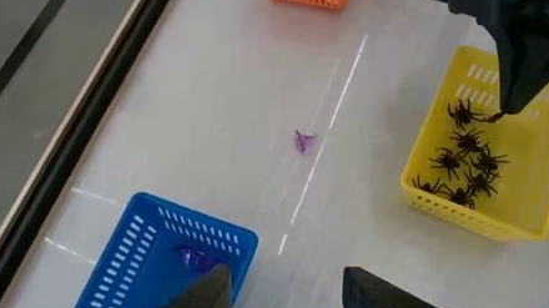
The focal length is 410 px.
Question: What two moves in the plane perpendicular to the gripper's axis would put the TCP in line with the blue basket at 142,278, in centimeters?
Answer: left by 11.0, down by 12.5

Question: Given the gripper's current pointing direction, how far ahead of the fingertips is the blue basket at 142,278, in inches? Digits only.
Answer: 8.9

